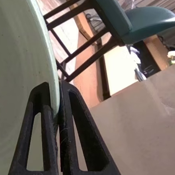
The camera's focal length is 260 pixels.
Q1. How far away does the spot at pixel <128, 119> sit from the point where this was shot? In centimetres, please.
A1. 66.7 centimetres

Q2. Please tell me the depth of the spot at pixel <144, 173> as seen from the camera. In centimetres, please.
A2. 51.4 centimetres

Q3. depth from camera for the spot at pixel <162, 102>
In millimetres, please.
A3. 644 millimetres

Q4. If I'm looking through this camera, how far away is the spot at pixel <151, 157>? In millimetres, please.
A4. 537 millimetres

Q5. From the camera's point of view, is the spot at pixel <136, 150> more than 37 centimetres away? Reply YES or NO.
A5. YES

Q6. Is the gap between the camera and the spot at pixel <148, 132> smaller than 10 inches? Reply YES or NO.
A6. NO

